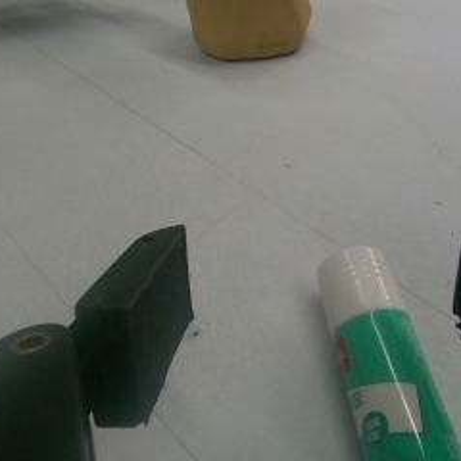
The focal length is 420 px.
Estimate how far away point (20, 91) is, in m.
0.26
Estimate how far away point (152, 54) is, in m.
0.29
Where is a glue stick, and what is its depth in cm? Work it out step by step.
Location: (379, 365)
Edges: (343, 374), (422, 348)
Size in pixels = √((422 − 343)² + (374 − 348)²) = 83 px
True size ≈ 2.4 cm
Depth = focal length × true size / size in pixels = 420 × 2.4 / 83 = 12.1 cm
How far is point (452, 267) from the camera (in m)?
0.17
